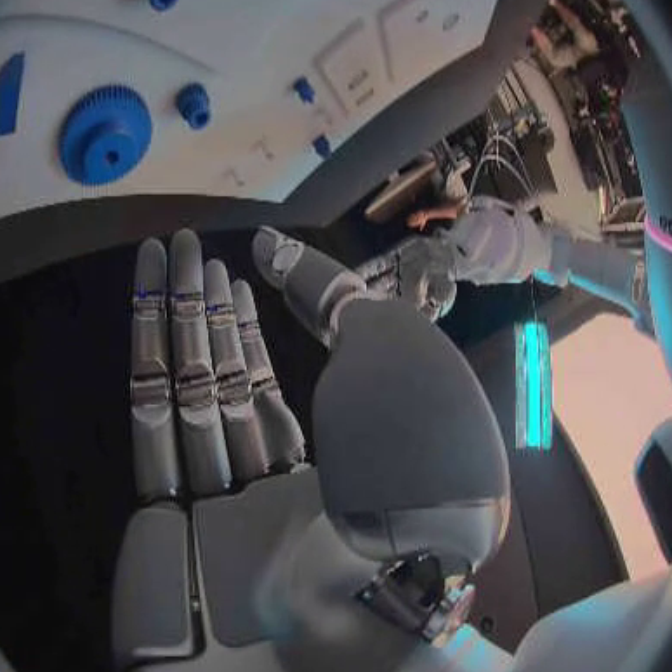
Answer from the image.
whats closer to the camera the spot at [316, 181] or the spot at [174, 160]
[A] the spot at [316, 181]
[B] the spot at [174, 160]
B
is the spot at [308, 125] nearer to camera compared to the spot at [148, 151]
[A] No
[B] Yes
A
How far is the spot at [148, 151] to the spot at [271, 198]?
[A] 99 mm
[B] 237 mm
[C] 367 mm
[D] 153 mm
B
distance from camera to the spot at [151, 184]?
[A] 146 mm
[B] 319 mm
A
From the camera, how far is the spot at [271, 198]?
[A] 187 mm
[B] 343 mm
B
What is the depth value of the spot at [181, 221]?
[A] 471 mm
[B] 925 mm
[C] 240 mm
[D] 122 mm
C
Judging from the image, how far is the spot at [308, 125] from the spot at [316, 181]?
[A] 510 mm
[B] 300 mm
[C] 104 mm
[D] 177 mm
D
